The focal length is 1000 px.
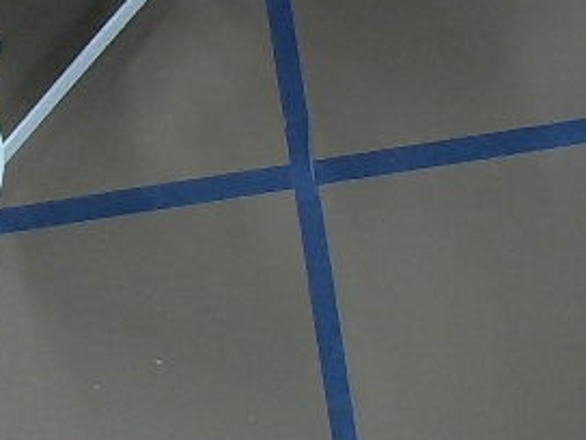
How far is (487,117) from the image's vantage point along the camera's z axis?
0.390m

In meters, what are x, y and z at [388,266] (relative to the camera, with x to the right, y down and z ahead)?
(0.038, 0.018, 0.392)

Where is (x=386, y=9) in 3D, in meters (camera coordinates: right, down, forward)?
(0.037, -0.083, 0.393)

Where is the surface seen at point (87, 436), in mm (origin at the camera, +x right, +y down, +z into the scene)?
(-80, 84, 397)

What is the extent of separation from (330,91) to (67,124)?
0.103 m

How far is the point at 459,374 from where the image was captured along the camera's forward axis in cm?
39.0

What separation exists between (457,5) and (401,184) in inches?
2.92

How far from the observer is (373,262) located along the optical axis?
15.45 inches

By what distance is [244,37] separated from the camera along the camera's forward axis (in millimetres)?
395

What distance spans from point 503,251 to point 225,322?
0.369ft

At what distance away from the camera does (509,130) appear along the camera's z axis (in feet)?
1.279

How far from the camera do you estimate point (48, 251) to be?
399mm

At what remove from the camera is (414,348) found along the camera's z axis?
391 mm

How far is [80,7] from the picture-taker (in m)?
0.398

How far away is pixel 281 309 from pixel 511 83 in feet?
0.417

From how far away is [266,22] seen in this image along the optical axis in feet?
1.296

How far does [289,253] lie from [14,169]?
112 mm

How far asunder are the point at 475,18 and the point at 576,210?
8.6 centimetres
